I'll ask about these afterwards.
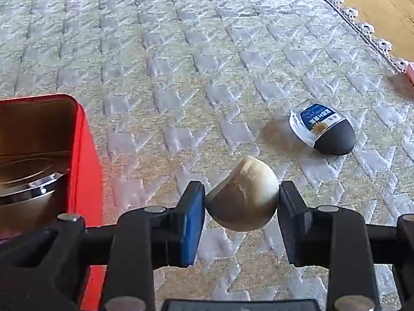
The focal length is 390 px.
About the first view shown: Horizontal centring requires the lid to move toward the right.
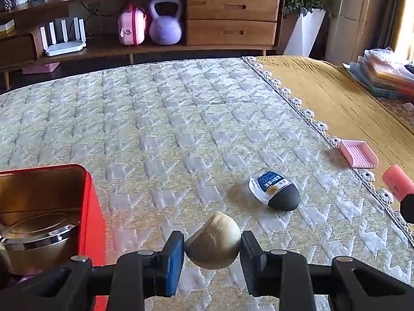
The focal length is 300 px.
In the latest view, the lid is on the left.
